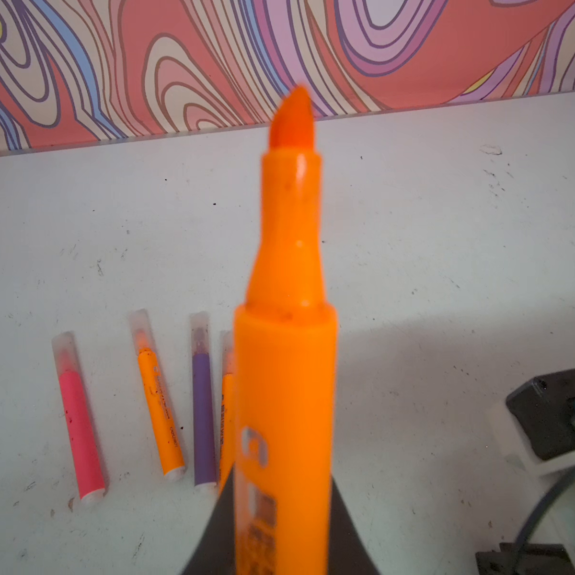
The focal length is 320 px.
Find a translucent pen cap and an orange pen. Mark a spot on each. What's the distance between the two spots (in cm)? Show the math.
Translucent pen cap: at (64, 342), depth: about 28.9 cm
Orange pen: at (154, 388), depth: about 26.2 cm
Offset in the image plane: about 9.6 cm
Depth offset = 28.9 - 26.2 = 2.7 cm
Total distance = sqrt(offset in the image plane^2 + depth offset^2) = sqrt(9.6^2 + 2.7^2) = 10.0 cm
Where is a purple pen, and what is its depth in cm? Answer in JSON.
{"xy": [205, 440], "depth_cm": 24.5}
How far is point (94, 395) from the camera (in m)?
0.271
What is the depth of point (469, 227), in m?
0.381
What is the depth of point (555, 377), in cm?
16.0
